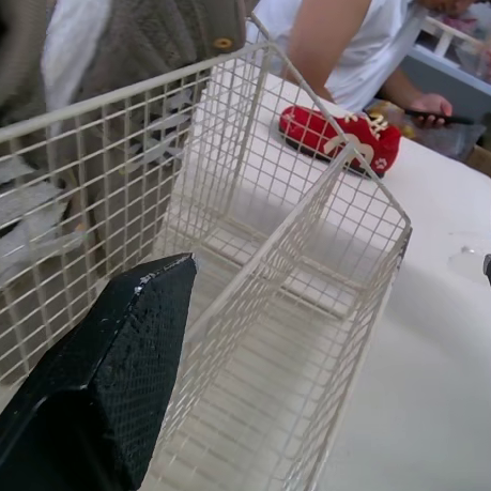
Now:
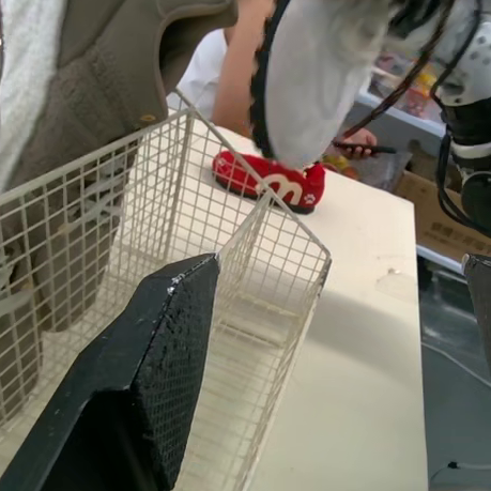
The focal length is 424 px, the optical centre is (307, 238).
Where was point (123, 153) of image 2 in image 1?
[193, 82]
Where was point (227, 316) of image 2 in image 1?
[288, 280]
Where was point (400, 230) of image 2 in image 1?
[476, 205]
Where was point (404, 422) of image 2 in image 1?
[476, 416]
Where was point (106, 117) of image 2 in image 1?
[177, 36]
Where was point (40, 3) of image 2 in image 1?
out of view
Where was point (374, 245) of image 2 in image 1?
[448, 219]
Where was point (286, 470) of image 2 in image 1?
[344, 455]
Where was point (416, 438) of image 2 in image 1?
[489, 436]
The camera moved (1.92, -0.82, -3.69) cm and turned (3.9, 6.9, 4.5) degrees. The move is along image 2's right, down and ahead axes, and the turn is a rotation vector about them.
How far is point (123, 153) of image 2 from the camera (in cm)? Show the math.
Same point in image 1: (193, 82)
Lens distortion: small
Without the rotation = (193, 82) rotated by (-3.9, -6.9, -4.5) degrees = (128, 120)
Shift in y = 120 - 153 = -33 px
Pixels from centre = 120 - 238 = -118 px
Depth = (focal length × move down - pixels from centre × move ahead) / shift = (424 × (-0.82) - (-118) × (-3.69)) / (-33) = (-347.68 - 435.42) / (-33) = -783.1 / (-33) = 23.7 cm
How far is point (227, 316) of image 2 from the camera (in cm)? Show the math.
Same point in image 1: (288, 280)
Lens distortion: small
Without the rotation = (288, 280) rotated by (-3.9, -6.9, -4.5) degrees = (241, 314)
Shift in x = 241 - 227 = 14 px
Pixels from centre = 241 - 307 = -66 px
Depth = (focal length × move right - pixels from centre × move ahead) / shift = (424 × 1.92 - (-66) × (-3.69)) / 14 = (814.08 - 243.54) / 14 = 570.54 / 14 = 40.8 cm
